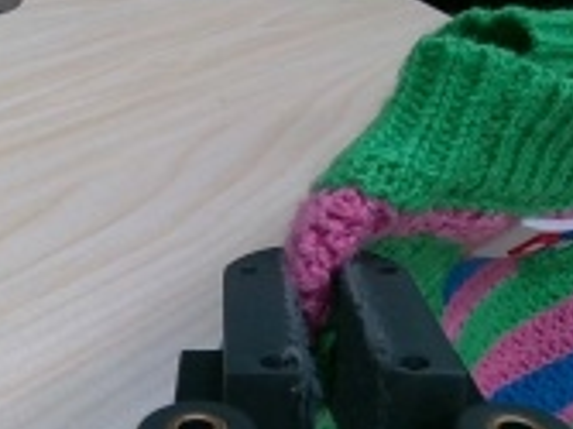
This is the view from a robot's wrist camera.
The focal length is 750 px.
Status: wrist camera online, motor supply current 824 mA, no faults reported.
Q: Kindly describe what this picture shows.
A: A black two-fingered gripper is holding the pink edge of a multicoloured striped knitted item with a green ribbed band, beside a pale wood-grain surface.
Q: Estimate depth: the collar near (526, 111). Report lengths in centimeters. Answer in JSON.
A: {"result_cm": 12.3}
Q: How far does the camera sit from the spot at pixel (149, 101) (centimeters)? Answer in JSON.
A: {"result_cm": 31.0}
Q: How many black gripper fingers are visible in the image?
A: Two black gripper fingers are visible.
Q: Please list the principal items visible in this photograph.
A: Knitted garment, black gripper, wooden surface
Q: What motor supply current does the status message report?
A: The reported motor supply current is 824 mA.
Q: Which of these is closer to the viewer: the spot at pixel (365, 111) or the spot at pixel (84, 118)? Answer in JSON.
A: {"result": "spot at pixel (84, 118)"}
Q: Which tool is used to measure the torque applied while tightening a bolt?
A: A torque wrench
